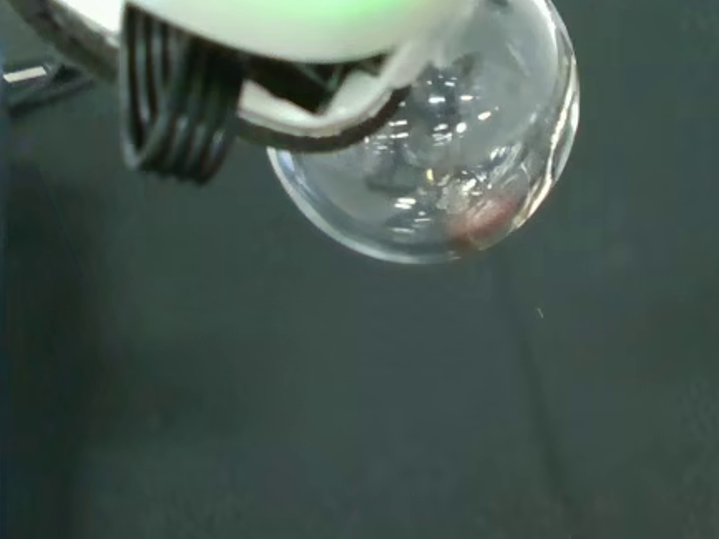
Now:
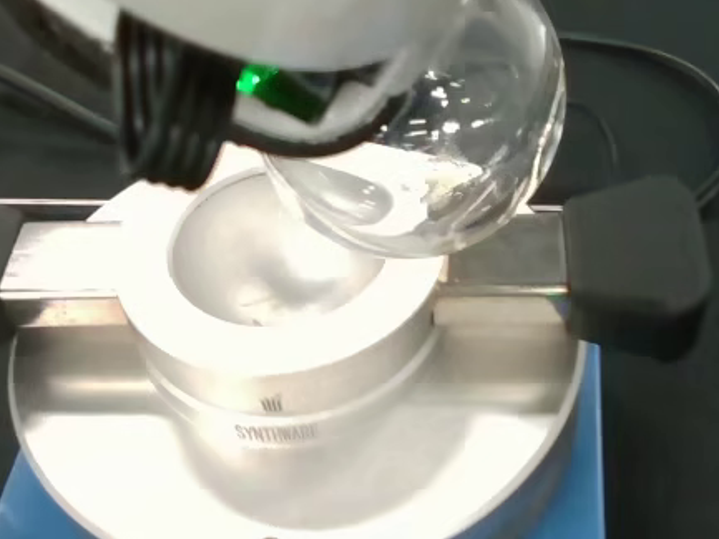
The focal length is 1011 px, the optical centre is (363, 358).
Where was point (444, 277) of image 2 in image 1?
out of view
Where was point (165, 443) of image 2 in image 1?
out of view
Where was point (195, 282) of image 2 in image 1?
out of view
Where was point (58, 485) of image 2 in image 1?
out of view
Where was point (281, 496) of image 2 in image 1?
out of view
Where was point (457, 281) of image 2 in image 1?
out of view
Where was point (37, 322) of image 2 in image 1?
out of view
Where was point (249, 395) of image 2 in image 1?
out of view
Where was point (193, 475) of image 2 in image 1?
out of view
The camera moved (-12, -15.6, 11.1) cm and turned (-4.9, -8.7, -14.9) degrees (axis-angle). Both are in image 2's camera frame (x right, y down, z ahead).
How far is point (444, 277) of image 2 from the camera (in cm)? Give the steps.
Same point in image 1: out of view, so can't triangulate
Depth ≈ 23.3 cm
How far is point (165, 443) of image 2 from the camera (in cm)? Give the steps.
Same point in image 1: out of view, so can't triangulate
Depth ≈ 23.8 cm
